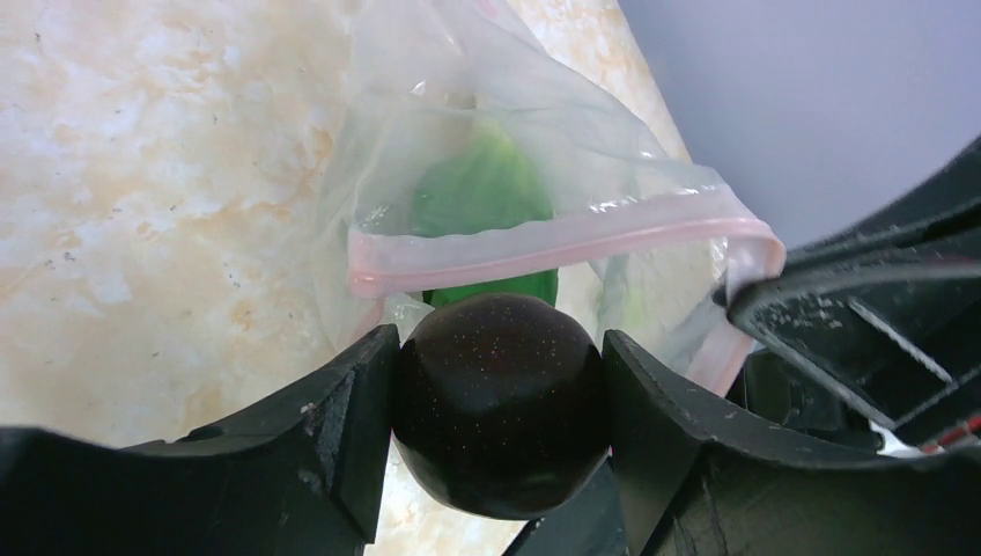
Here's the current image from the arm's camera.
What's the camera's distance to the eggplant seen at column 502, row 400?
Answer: It's 0.115 m away.
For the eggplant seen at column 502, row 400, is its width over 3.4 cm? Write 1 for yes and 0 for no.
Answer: 1
